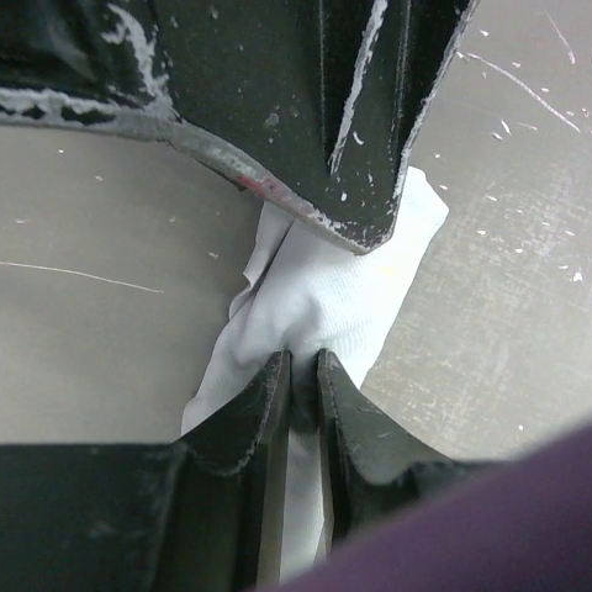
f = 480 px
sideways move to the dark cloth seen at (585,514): 1.8 cm right
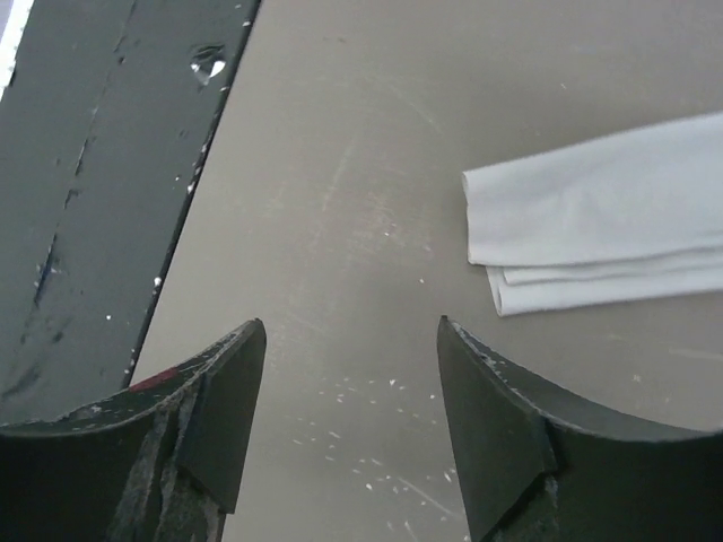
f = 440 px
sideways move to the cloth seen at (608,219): 12.9 cm right
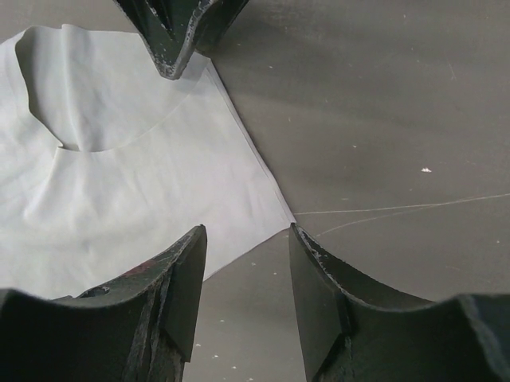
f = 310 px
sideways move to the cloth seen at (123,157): 9.0 cm left
